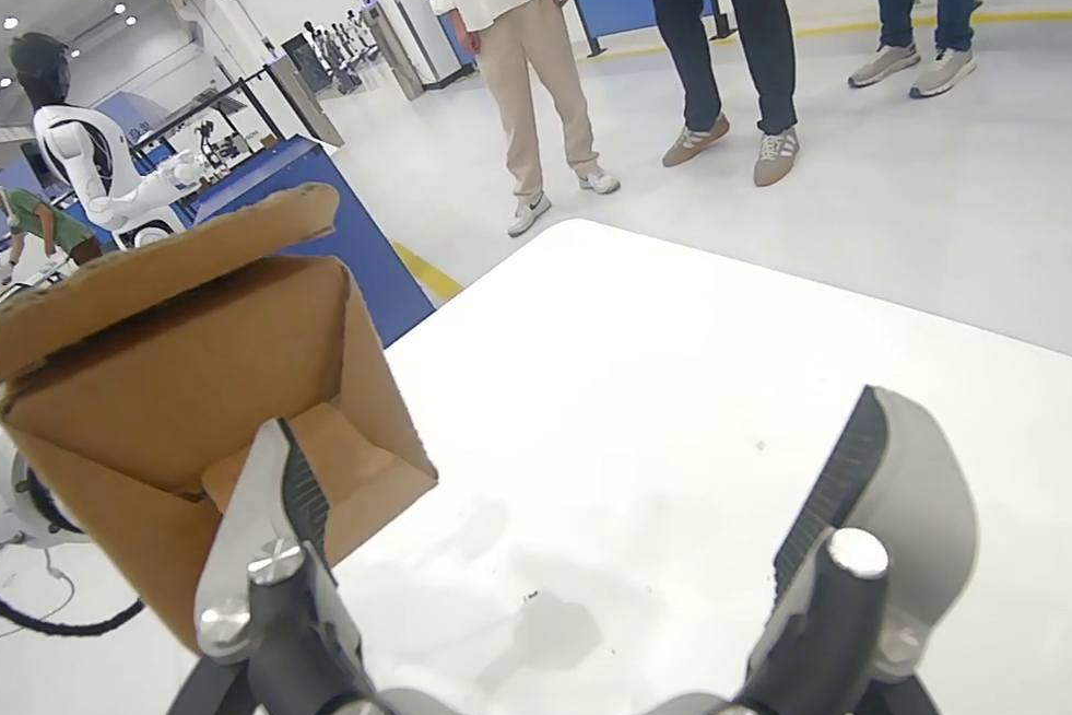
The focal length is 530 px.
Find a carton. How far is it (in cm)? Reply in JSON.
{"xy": [178, 370], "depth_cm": 12.1}
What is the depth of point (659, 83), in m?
3.297
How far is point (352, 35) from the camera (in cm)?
556.9
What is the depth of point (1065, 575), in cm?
26.9
